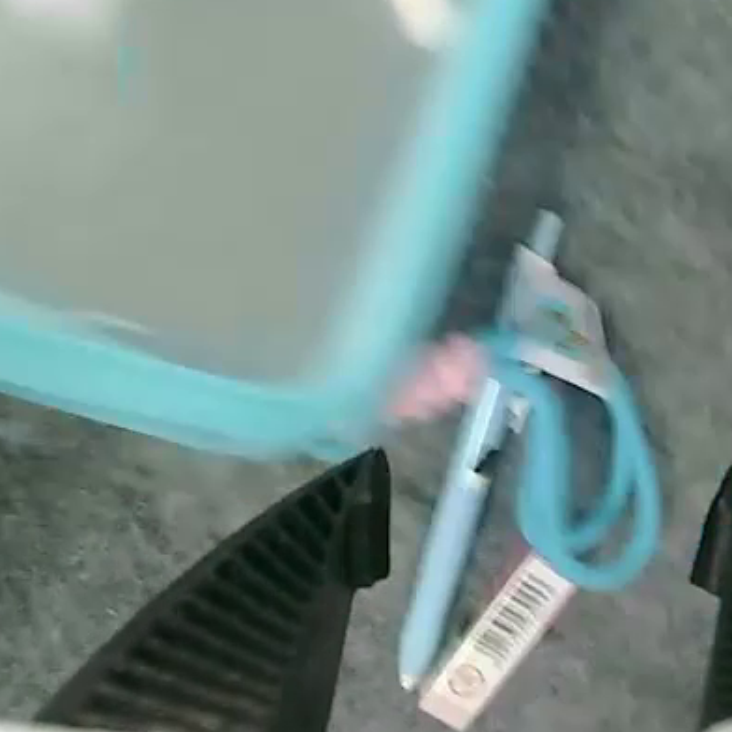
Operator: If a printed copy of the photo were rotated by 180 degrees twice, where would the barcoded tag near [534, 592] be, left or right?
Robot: right
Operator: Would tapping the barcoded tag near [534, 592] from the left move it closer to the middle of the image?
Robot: no
